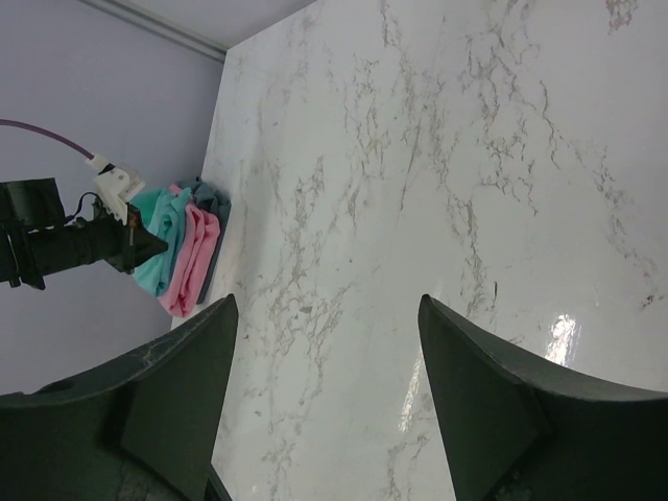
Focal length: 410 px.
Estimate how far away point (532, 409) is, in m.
0.07
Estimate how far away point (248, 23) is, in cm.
70.4
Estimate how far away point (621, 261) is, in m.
0.24
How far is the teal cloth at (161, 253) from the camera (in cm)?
74.2
